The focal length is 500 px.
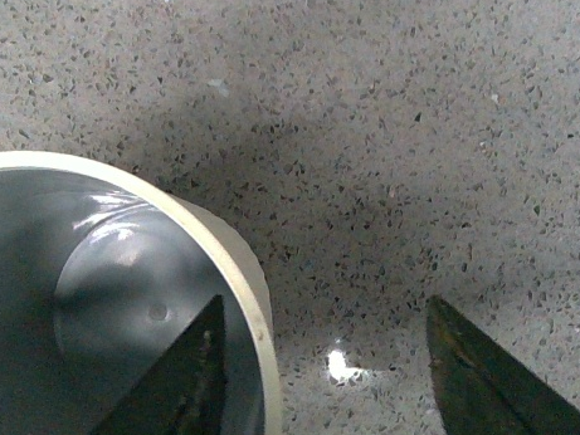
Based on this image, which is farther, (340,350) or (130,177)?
(340,350)

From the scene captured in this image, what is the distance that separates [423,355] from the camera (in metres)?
0.170

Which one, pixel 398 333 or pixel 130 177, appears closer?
pixel 130 177

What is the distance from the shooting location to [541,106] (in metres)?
0.174

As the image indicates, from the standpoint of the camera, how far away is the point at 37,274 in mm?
147

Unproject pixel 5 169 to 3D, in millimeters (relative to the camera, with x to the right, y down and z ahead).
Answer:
(-43, -7, 74)

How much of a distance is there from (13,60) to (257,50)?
85 mm

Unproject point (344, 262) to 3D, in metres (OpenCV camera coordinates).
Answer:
(0.018, 0.015, 0.170)

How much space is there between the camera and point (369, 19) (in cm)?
17.2

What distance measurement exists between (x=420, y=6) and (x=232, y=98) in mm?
74

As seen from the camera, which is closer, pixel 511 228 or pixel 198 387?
pixel 198 387

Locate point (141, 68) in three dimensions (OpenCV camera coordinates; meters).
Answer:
(-0.051, -0.052, 0.169)

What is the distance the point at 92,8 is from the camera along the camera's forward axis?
0.556 feet

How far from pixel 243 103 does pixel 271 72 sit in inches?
0.57

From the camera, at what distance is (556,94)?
17.4cm

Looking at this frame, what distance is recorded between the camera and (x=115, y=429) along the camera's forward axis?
65 millimetres

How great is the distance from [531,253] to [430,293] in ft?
0.122

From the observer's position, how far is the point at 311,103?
0.171 meters

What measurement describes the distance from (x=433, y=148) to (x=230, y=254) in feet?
0.374

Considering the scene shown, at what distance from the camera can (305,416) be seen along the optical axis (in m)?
0.168

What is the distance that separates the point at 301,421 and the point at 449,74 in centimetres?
12.8
